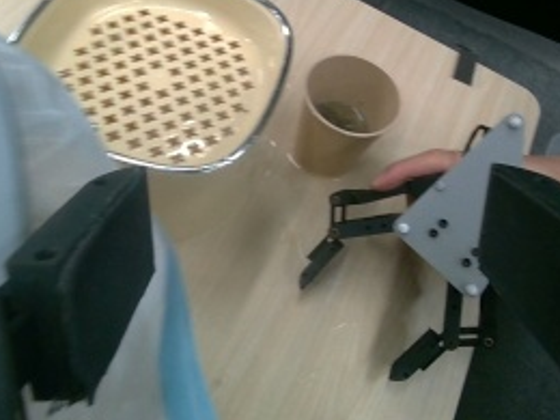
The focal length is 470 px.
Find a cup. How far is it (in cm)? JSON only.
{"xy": [350, 115], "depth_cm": 38.7}
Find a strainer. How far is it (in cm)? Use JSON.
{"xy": [162, 42], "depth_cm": 29.7}
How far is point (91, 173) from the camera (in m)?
0.120
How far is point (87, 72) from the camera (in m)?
0.276
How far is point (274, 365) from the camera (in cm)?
31.4
